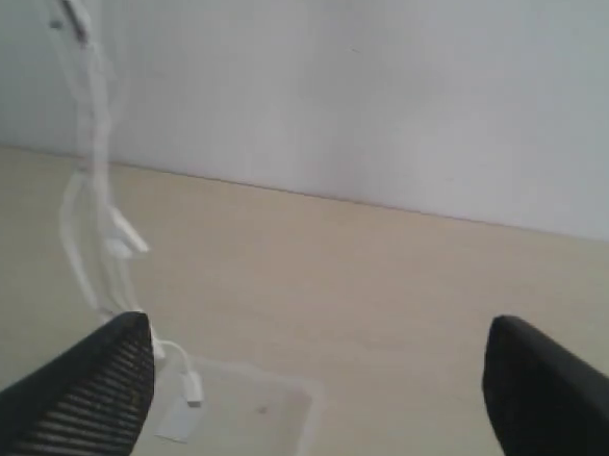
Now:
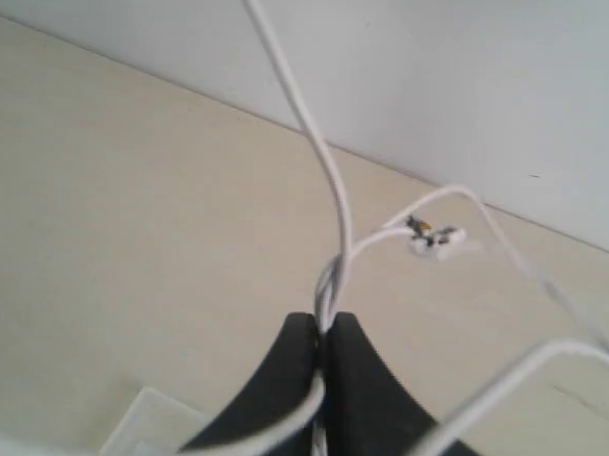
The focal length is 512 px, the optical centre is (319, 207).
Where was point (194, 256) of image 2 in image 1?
[194, 278]
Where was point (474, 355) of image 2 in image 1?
[429, 307]
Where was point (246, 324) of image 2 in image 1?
[244, 314]
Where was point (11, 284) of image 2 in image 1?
[44, 316]
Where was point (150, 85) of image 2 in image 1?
[139, 176]
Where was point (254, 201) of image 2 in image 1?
[238, 237]
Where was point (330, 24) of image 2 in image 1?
[280, 95]
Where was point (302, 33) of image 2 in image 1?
[259, 107]
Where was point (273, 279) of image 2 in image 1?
[261, 283]
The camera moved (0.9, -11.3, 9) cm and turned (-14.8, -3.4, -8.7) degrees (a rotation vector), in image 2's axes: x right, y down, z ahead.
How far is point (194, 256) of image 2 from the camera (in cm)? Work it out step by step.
Match in image 1: (194, 278)
Lens distortion: small
With the camera's turn undone = (194, 278) rotated by (14.8, 3.4, 8.7) degrees = (226, 128)
Shift in y = 128 - 256 = -128 px
Pixels from centre = 128 - 207 = -79 px
Depth = (focal length · move down - pixels from centre · move ahead) / shift = (512 · (-11.3) - (-79) · 9) / (-128) = (-5785.6 - (-711)) / (-128) = -5074.6 / (-128) = 39.6 cm
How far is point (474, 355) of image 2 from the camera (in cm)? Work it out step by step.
Match in image 1: (429, 307)
Lens distortion: small
With the camera's turn undone = (429, 307) rotated by (14.8, 3.4, 8.7) degrees = (452, 192)
Shift in y = 192 - 355 = -163 px
Pixels from centre = 192 - 207 = -15 px
Depth = (focal length · move down - pixels from centre · move ahead) / shift = (512 · (-11.3) - (-15) · 9) / (-163) = (-5785.6 - (-135)) / (-163) = -5650.6 / (-163) = 34.7 cm
